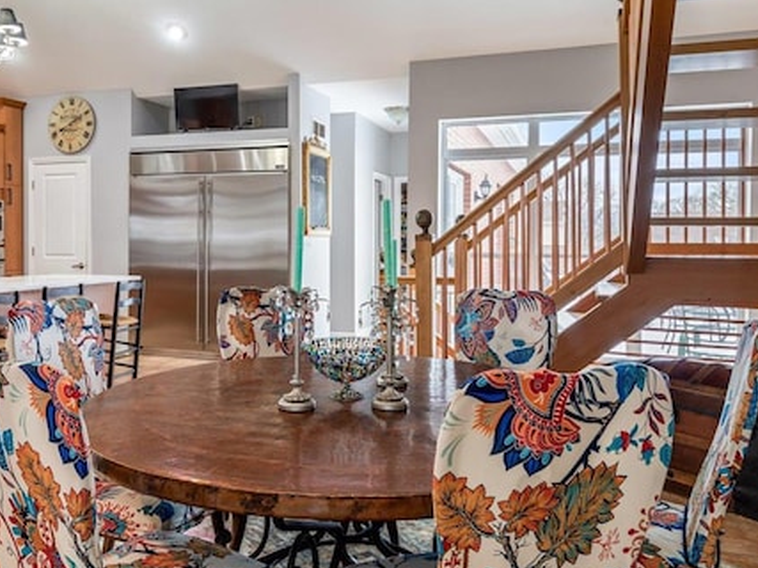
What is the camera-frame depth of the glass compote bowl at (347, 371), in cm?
173.8
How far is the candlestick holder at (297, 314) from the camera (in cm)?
180.4
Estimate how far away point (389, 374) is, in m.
1.776
